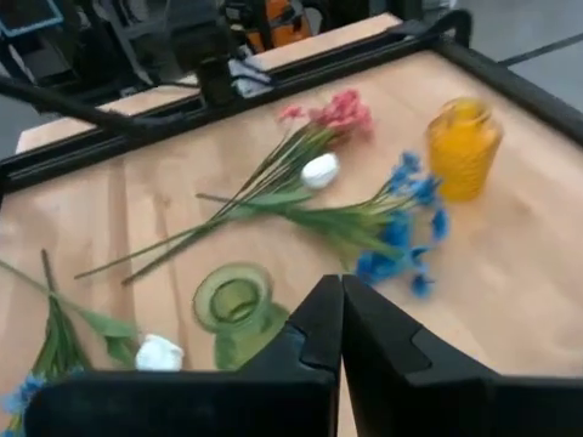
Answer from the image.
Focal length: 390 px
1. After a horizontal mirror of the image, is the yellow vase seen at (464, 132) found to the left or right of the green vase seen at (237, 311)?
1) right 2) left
2
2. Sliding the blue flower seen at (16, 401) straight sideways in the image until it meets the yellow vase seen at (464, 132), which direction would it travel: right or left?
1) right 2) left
1
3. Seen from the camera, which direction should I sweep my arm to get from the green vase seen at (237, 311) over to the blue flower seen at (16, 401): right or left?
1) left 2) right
1
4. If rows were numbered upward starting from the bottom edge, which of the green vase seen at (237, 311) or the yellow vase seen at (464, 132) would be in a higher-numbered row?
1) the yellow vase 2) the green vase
1
